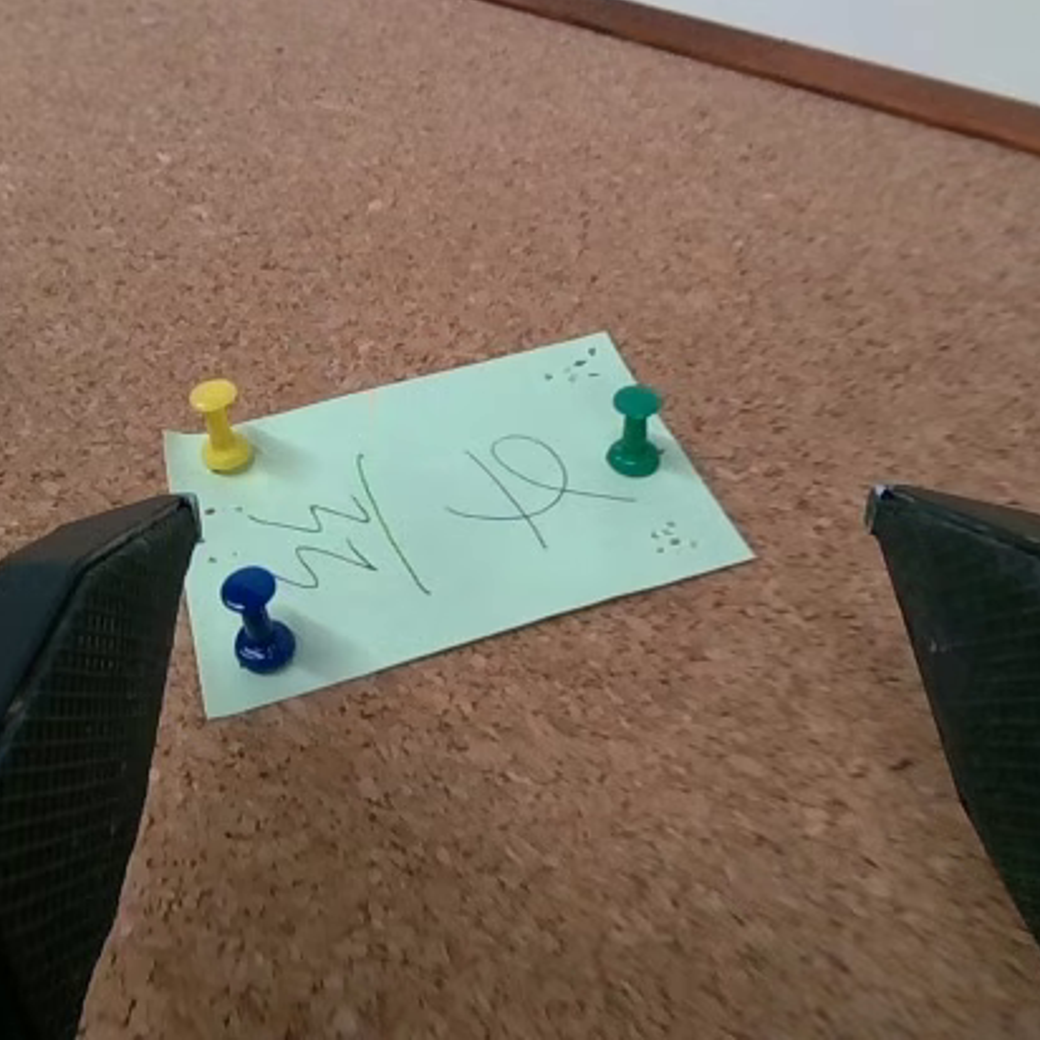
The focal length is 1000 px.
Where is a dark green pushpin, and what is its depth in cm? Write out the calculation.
Location: (634, 427)
Endpoints: (633, 384), (633, 475)
Size in pixels = 475 - 384 = 91 px
Actual size: about 1.4 cm
Distance = focal length * actual size / size in pixels = 1000 * 1.4 / 91 = 15.4 cm
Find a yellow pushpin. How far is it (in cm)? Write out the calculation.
Location: (220, 422)
Endpoints: (210, 378), (231, 472)
Size in pixels = sqrt((231 - 210)^2 + (472 - 378)^2) = 96 px
Actual size: about 1.4 cm
Distance = focal length * actual size / size in pixels = 1000 * 1.4 / 96 = 14.6 cm
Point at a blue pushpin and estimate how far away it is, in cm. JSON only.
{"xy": [251, 617], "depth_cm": 12.0}
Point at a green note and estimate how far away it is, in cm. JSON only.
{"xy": [458, 521], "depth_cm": 14.1}
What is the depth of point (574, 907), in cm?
10.3
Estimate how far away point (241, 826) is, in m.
0.111
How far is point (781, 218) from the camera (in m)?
0.192
